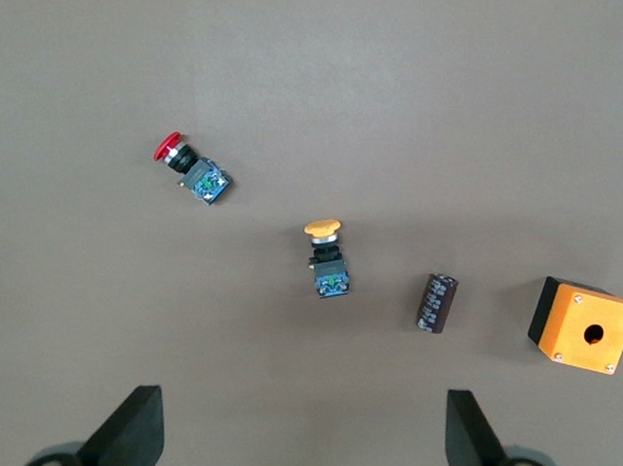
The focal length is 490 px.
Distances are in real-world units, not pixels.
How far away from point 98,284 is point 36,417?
0.186m

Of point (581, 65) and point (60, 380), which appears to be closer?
point (581, 65)

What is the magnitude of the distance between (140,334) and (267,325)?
5.74 inches

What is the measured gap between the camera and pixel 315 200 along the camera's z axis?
0.531 meters

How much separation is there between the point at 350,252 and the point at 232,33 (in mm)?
264

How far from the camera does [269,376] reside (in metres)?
0.572

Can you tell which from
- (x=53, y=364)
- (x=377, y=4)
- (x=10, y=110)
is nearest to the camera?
(x=377, y=4)

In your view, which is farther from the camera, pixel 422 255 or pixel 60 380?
pixel 60 380

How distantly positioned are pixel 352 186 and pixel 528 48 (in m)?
0.236

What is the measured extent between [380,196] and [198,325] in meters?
0.254

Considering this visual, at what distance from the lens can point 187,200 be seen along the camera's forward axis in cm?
53.7

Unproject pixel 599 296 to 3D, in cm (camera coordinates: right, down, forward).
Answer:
(29.8, 6.6, 48.1)

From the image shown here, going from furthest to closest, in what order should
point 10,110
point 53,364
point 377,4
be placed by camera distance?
point 53,364, point 10,110, point 377,4

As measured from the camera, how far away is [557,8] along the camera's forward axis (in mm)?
481

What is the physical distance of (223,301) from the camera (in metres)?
0.557

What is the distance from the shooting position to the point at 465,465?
0.406 feet

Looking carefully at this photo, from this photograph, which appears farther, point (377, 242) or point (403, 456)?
point (403, 456)

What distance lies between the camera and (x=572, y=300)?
480mm

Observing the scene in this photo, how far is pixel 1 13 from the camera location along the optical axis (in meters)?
0.507

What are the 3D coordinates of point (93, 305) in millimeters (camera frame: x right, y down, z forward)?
(-247, 82, 564)

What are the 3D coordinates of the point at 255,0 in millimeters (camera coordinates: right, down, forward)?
(-57, -238, 494)

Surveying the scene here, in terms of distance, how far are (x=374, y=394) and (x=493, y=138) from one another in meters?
0.324

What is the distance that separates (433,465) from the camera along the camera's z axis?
0.587m
